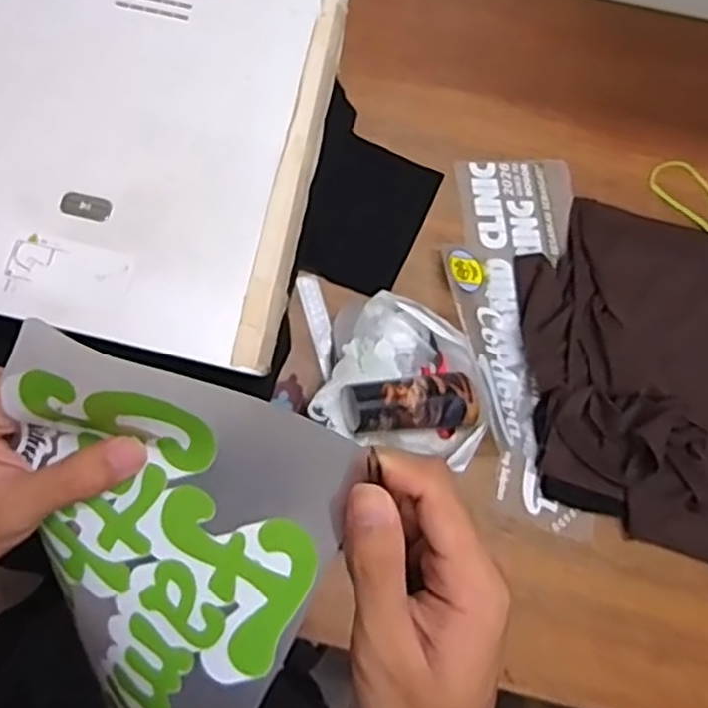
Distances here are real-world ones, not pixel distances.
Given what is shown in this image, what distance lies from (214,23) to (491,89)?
436 mm

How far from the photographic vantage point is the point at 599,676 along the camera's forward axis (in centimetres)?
81.3

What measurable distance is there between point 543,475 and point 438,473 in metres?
0.591

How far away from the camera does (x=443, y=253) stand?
841mm

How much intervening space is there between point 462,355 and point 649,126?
46.4 centimetres

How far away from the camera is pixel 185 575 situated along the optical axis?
0.292 m

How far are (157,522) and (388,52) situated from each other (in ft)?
2.665

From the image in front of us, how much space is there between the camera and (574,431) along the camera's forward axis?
32.67 inches

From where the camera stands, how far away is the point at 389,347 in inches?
31.92

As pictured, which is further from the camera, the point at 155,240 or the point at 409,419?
the point at 409,419

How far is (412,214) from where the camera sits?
0.865 meters

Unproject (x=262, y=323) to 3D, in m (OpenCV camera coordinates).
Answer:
(-0.087, -0.030, 0.640)

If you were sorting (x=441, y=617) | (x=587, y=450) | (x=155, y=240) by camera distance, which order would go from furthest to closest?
(x=587, y=450) > (x=155, y=240) > (x=441, y=617)

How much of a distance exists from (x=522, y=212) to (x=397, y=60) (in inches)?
10.67

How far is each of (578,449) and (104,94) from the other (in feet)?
2.089

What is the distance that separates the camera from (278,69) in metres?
0.688

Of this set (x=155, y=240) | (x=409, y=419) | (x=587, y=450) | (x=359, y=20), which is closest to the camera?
(x=155, y=240)

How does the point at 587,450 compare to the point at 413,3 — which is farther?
the point at 413,3

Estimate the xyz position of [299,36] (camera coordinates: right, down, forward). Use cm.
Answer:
(-5.8, -34.3, 70.0)

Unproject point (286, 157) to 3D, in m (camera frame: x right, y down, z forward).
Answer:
(-0.068, -0.198, 0.669)

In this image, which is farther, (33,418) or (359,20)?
(359,20)

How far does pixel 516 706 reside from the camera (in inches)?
61.91

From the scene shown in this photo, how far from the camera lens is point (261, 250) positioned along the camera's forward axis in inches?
25.45
